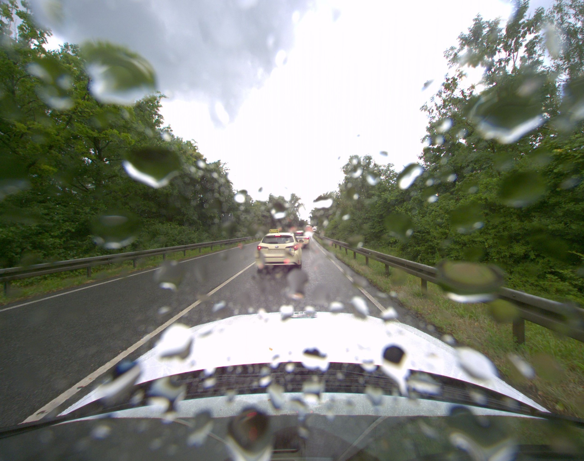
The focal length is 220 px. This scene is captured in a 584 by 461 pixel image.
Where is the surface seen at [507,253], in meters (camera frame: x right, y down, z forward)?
(6.39, 0.72, 6.59)

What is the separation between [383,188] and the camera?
17025 millimetres

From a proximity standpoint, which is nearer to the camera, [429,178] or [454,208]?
[454,208]

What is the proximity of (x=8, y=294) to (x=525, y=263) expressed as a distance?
44.5ft

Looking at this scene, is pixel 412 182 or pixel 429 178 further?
pixel 412 182

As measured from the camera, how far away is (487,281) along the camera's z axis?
6.65 metres

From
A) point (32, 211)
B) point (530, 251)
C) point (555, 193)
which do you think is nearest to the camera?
point (555, 193)

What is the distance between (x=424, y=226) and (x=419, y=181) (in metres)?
5.10

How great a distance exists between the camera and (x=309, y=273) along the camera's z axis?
764 centimetres

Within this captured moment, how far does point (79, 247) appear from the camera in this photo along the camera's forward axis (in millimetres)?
9205

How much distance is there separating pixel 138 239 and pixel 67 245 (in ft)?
13.3

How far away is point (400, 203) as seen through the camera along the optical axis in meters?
14.7

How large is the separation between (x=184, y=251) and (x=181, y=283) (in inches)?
303

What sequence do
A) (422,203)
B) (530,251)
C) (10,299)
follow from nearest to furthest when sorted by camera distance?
(10,299)
(530,251)
(422,203)

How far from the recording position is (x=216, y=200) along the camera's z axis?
2359 centimetres

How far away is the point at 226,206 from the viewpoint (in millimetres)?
26450

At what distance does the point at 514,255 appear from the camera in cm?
676

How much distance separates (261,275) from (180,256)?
25.1 feet

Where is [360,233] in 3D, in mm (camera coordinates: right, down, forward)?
(6356, 386, 21718)

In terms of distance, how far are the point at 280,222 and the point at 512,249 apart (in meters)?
72.0

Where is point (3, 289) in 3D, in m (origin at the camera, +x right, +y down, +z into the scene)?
(-8.60, 1.74, 6.41)

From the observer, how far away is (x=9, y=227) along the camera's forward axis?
708 cm

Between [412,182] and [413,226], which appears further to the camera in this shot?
[412,182]
